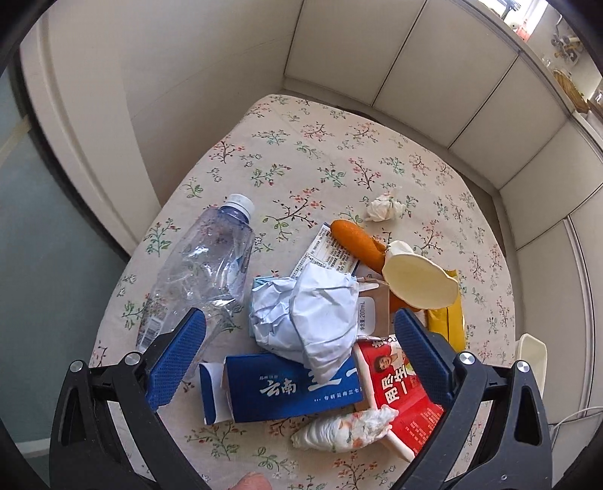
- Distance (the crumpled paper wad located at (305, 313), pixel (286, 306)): 3.7 cm.
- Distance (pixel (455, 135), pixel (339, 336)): 106.3 cm.
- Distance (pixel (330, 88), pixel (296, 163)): 75.7 cm.
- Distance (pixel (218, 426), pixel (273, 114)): 44.0 cm.
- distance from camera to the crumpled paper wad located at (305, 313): 12.6 cm.
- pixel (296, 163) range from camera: 30.2 cm.
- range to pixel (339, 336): 12.8 cm.
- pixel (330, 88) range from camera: 80.5 cm.
